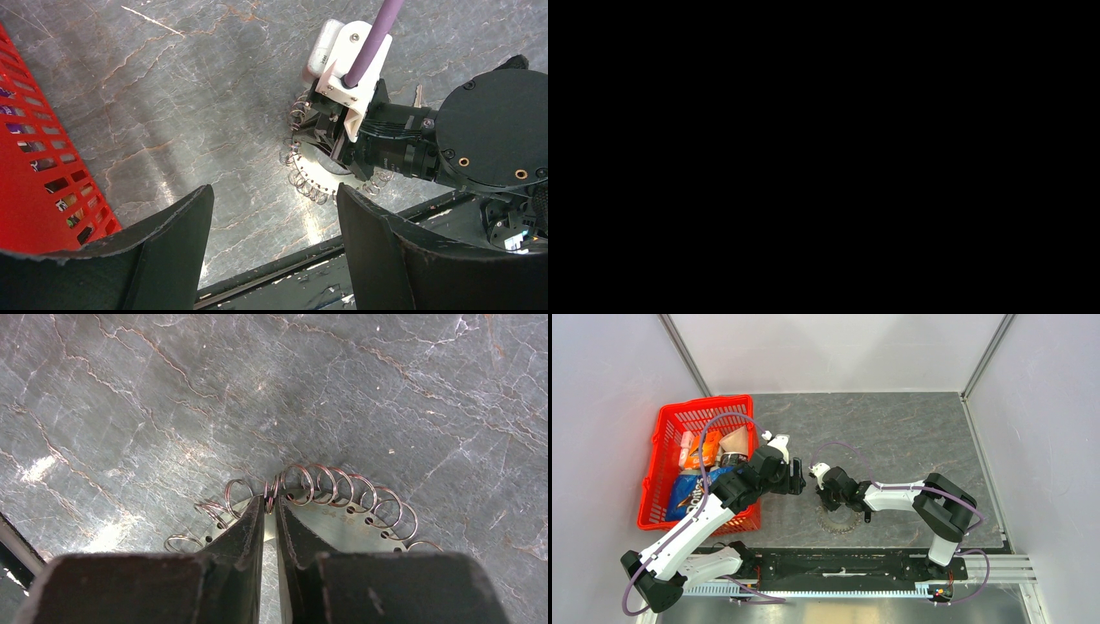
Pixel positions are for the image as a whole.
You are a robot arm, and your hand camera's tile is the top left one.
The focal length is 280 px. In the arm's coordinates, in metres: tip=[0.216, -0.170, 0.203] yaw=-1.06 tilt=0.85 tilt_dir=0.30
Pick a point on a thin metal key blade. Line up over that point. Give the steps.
Thin metal key blade: at (418, 97)
Where the gripper would land: (238, 162)
Gap right in the image ≈ 0.251 m
Gap up in the image ≈ 0.088 m
Image right, in the arm's axes = (cos(yaw), sin(yaw)) = (cos(-1.06), sin(-1.06)) = (0.489, -0.872)
Image up, in the arm's axes = (-sin(yaw), cos(yaw)) = (0.872, 0.489)
Move = gap right · image right + gap up · image up = 0.251 · (0.489, -0.872) + 0.088 · (0.872, 0.489) = (0.199, -0.176) m
Goal = tip + move = (0.216, -0.170) + (0.199, -0.176) = (0.415, -0.346) m
Length of the move = √(0.199² + (-0.176)²) = 0.266 m
Lined up before the move (within 0.02 m)? 0.266 ≥ 0.02, so no
